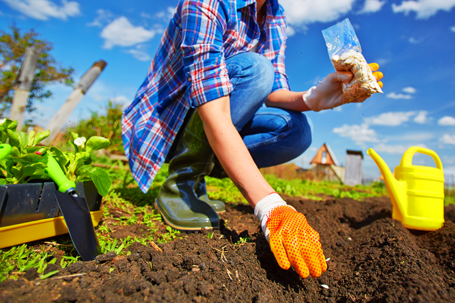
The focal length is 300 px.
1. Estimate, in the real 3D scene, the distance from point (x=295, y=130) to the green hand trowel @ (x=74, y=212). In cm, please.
Roughly 78.4cm
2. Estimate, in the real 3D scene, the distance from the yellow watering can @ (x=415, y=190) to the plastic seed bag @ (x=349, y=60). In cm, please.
Roughly 55.2cm
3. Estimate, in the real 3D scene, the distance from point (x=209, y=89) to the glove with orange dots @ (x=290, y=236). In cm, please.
Roughly 44.8cm
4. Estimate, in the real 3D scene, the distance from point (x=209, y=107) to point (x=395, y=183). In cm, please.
Roughly 73.2cm
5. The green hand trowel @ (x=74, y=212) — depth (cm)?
Roughly 71.7cm
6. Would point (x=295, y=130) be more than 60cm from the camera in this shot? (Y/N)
Y
